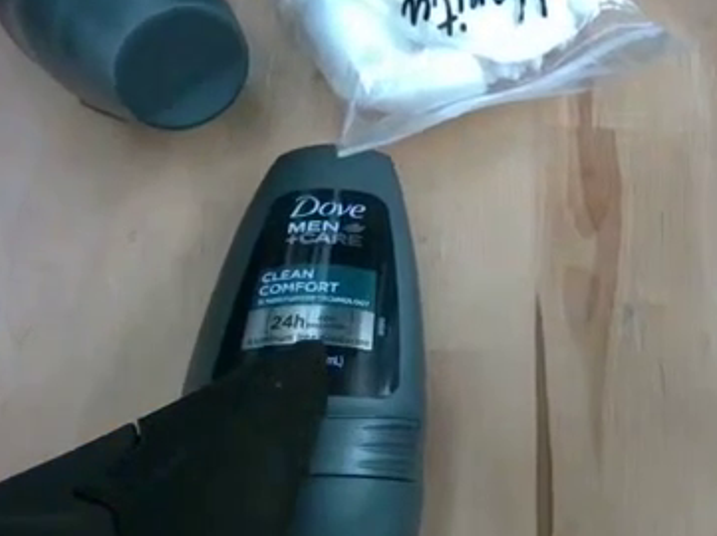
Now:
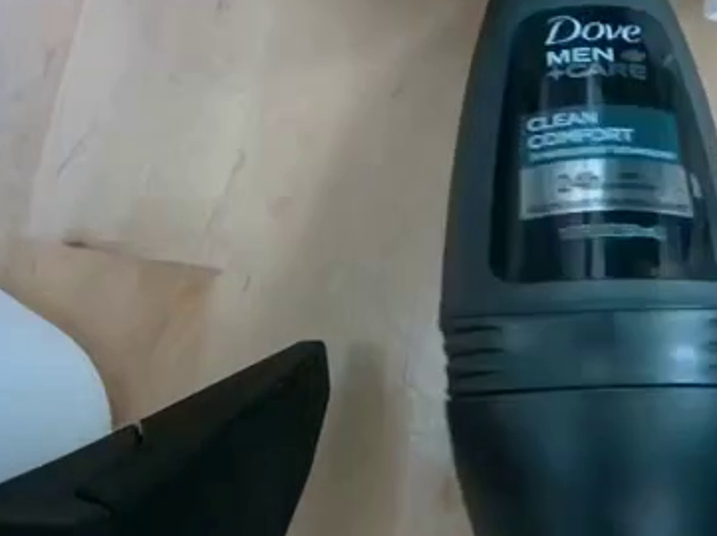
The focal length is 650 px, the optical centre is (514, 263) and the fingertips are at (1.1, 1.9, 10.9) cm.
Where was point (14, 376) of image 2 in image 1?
out of view
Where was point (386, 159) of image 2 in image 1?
[122, 291]
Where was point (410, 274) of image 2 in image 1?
[146, 381]
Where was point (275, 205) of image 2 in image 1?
[23, 336]
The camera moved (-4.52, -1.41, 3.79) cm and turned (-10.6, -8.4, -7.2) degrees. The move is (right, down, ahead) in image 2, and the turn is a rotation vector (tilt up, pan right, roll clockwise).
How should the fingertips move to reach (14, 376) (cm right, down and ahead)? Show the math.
Same point in image 1: out of view, so can't triangulate
Depth by eye: about 11.0 cm
Right of the camera = (x - centre x) * depth / focal length = (14 - 514) * 11.0 / 650 = -8.5 cm
Down from the camera = (y - centre y) * depth / focal length = (376 - 263) * 11.0 / 650 = 1.9 cm
From the fingertips = (right, down, depth) - fingertips = (-8.5, 1.9, 11.0) - (1.1, 1.9, 10.9) = (-9.6, 0.0, 0.1) cm
Between the fingers? no
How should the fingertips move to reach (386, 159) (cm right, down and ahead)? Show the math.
Same point in image 1: (122, 291)
Lens distortion: small
With the camera's turn undone = (122, 291) rotated by (10.6, 8.4, 7.2) degrees = (244, 131)
Parallax in x = 244 - 386 = -142 px
Pixels from centre = 244 - 514 = -270 px
Depth = (focal length * move right - pixels from centre * move ahead) / parallax = (650 * (-4.52) - (-270) * 3.79) / (-142) = (-2938 - (-1023.3)) / (-142) = -1914.7 / (-142) = 13.5 cm
Right of the camera = (x - centre x) * depth / focal length = (386 - 514) * 13.5 / 650 = -2.7 cm
Down from the camera = (y - centre y) * depth / focal length = (159 - 263) * 13.5 / 650 = -2.2 cm
From the fingertips = (right, down, depth) - fingertips = (-2.7, -2.2, 13.5) - (1.1, 1.9, 10.9) = (-3.8, -4.1, 2.6) cm
Between the fingers? no
